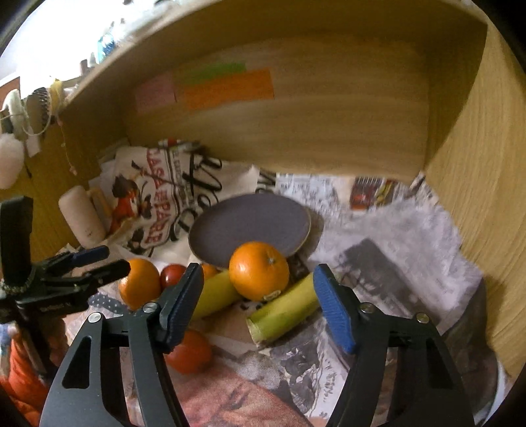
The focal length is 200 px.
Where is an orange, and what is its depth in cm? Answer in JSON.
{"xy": [259, 274], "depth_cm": 18.3}
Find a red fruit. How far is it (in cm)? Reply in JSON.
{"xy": [190, 353], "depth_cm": 14.1}
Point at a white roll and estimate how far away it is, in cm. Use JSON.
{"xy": [82, 213], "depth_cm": 33.6}
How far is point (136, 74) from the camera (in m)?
0.35
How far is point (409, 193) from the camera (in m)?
0.34
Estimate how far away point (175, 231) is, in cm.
36.4
